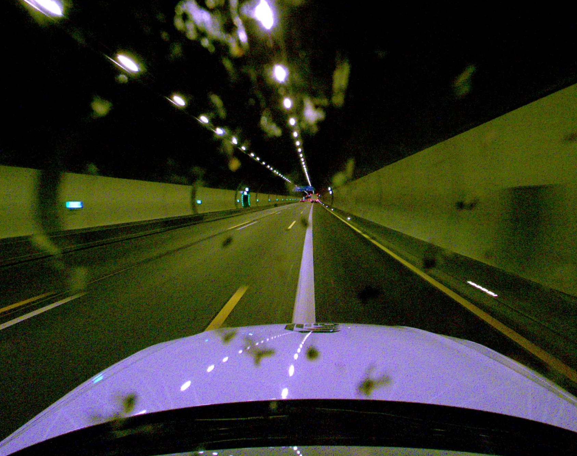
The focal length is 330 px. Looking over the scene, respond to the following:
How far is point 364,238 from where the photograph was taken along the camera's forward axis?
1249cm

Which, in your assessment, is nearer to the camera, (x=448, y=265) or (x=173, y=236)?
(x=448, y=265)

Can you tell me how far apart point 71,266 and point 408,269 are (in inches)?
303

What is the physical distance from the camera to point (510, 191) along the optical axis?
6237mm

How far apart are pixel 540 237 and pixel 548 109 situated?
2059mm

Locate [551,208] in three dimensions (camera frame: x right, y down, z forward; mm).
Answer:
(4283, -306, 5141)

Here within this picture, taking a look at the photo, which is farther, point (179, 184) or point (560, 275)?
point (179, 184)

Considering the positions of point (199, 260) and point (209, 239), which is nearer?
point (199, 260)

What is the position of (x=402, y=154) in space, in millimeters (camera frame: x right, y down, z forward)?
(4611, -2941, 12932)

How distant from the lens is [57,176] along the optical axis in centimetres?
1725

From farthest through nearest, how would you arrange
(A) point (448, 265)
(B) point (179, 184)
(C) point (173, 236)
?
(B) point (179, 184) > (C) point (173, 236) > (A) point (448, 265)

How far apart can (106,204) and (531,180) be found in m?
22.4

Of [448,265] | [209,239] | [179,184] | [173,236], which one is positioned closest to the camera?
[448,265]

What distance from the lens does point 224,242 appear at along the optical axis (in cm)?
1212

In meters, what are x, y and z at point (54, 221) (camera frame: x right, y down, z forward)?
(-11.58, -0.38, 17.29)

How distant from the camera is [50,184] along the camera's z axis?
17.0 m

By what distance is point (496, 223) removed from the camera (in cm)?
672

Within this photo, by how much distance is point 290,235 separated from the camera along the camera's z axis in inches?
557

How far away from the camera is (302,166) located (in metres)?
64.3

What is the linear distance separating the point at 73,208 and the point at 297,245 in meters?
14.1

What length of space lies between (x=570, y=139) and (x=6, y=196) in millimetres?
18978

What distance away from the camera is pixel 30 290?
19.7ft

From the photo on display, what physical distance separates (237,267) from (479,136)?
6.13 m
